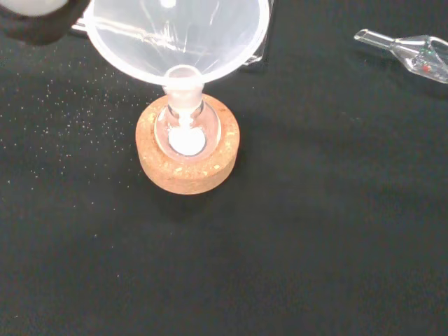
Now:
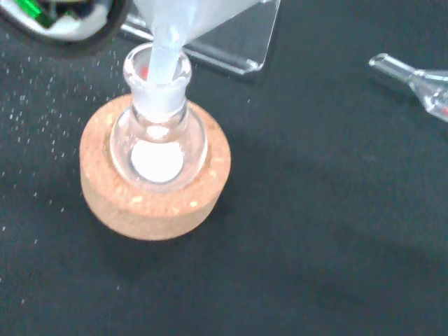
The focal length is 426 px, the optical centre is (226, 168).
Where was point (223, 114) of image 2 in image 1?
[235, 100]
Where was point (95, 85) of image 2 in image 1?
[137, 95]
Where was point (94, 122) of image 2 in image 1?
[142, 121]
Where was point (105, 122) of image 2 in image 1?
[149, 119]
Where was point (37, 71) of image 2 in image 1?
[95, 90]
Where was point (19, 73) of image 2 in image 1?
[83, 93]
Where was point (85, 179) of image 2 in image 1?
[143, 160]
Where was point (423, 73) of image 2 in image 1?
[403, 41]
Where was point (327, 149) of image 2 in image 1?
[321, 115]
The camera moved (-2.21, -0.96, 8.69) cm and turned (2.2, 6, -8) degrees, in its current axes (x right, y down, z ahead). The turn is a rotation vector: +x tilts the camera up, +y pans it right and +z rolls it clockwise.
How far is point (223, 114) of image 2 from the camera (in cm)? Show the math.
Match in image 1: (235, 100)
Lens distortion: small
With the camera's turn undone = (235, 100) rotated by (-2.2, -6, 8) degrees = (199, 115)
Parallax in x = 199 − 223 = -24 px
Pixels from centre = 199 − 226 = -27 px
Depth = (focal length × move right − pixels from centre × move ahead) / parallax = (426 × (-2.21) − (-27) × 8.69) / (-24) = (-941.46 − (-234.63)) / (-24) = -706.83 / (-24) = 29.5 cm
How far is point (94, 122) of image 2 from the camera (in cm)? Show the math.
Match in image 1: (142, 121)
Lens distortion: small
With the camera's turn undone = (142, 121) rotated by (-2.2, -6, 8) degrees = (102, 122)
Parallax in x = 102 − 94 = 8 px, too small to triangulate
Estimated depth ≈ 22.5 cm
